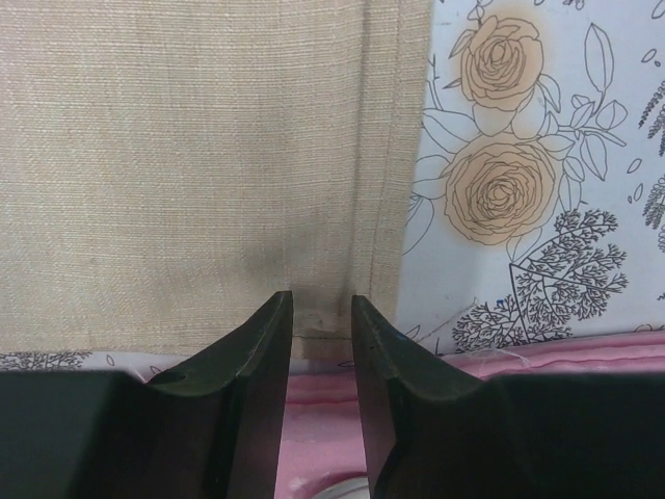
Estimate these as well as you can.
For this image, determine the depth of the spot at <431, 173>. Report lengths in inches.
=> 5.5 inches.
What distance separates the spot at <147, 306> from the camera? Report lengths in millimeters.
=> 158 millimeters.
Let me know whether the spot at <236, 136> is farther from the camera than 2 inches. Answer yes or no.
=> Yes.
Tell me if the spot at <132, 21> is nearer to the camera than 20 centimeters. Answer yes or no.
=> Yes.
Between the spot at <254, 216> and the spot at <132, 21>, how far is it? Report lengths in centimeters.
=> 7.0 centimeters.
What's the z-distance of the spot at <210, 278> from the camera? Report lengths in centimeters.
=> 15.4 centimeters.
